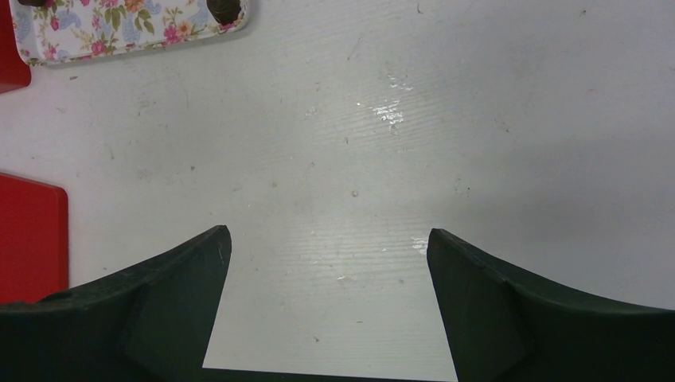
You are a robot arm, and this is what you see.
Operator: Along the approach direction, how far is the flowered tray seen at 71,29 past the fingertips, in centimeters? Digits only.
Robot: 29.2
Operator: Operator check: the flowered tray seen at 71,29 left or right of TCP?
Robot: left
